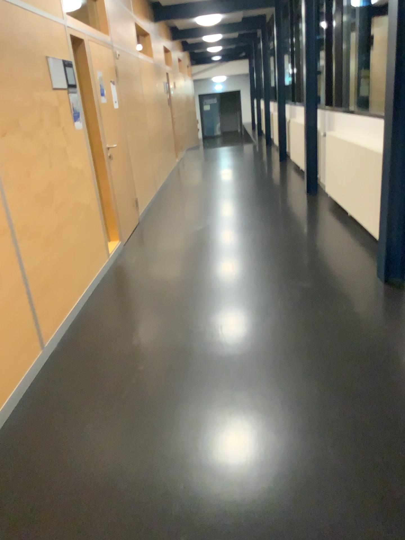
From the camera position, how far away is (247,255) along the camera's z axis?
4.14m

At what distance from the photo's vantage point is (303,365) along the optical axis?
243 cm

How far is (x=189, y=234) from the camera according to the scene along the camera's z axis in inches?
193

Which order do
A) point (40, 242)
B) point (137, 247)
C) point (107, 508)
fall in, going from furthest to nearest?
point (137, 247) > point (40, 242) > point (107, 508)

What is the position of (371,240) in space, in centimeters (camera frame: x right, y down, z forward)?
(156, -22, 411)

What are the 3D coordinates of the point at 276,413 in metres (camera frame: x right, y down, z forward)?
(0.35, 0.70, 2.09)

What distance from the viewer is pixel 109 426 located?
2119mm

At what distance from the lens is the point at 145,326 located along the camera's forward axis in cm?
302

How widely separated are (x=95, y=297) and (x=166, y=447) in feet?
6.20

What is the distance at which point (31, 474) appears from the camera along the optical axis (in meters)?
1.88

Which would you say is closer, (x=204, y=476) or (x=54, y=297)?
(x=204, y=476)

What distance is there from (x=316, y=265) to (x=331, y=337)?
1174 millimetres

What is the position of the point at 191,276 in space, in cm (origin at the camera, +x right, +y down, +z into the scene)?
(-8, 10, 379)

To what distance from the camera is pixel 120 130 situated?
16.3ft

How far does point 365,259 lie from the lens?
12.3 feet

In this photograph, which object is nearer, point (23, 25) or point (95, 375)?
point (95, 375)

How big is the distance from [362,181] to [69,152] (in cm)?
256

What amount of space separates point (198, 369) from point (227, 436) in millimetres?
567

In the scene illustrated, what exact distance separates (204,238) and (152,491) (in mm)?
3215

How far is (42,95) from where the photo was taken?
9.73 feet

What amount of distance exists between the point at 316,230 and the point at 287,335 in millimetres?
2172

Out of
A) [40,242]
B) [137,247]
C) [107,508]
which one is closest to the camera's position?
[107,508]

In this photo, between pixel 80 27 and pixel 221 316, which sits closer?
pixel 221 316
